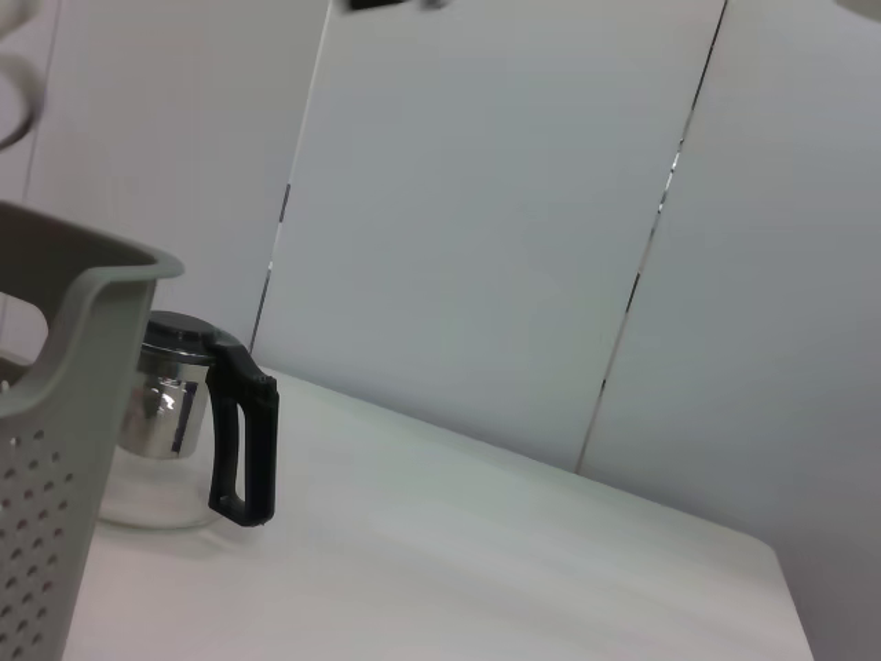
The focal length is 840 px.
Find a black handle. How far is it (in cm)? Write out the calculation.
Location: (237, 382)
Edge pixels: (241, 344), (245, 524)
Size in the image = sqrt((245 - 241)**2 + (524 - 344)**2) = 180 px
Actual size ~ 10.8 cm
Depth = focal length * actual size / size in the image = 840 * 10.8 / 180 = 50.4 cm
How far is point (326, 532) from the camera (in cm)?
57.0
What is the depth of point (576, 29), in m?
0.833
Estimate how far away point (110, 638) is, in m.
0.401
